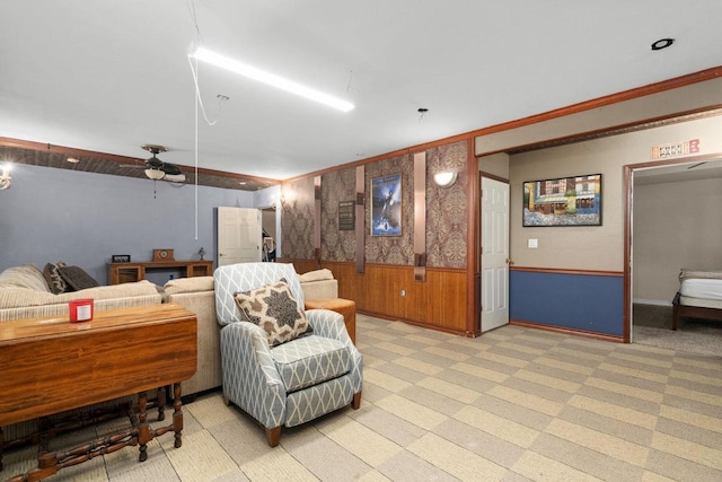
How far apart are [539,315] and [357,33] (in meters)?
4.10

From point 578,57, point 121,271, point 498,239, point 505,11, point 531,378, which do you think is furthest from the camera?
point 121,271

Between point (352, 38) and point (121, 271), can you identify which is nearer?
point (352, 38)

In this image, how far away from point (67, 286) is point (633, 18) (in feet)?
17.7

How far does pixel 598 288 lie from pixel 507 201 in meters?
1.55

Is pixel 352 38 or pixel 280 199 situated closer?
pixel 352 38

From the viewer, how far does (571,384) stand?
8.87 ft

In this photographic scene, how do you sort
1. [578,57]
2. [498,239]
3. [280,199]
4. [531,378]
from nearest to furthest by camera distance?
[578,57] < [531,378] < [498,239] < [280,199]

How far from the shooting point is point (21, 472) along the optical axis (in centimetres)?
166

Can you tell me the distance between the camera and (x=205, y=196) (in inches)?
284

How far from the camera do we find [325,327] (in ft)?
8.01

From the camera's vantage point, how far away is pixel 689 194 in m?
5.98

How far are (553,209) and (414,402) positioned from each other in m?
3.36

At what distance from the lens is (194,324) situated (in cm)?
186

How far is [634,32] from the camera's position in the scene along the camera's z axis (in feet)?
6.85

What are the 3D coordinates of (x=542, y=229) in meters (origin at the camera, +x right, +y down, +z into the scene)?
(2.45, -0.15, 4.50)

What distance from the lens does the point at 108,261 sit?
19.8 feet

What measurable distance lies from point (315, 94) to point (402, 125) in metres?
1.29

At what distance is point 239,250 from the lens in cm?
746

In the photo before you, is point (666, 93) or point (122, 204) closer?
point (666, 93)

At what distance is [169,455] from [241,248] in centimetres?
599

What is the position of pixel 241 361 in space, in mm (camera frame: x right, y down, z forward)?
(-750, 760, 2092)

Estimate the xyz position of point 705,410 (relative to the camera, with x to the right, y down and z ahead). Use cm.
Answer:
(235, 115, 226)
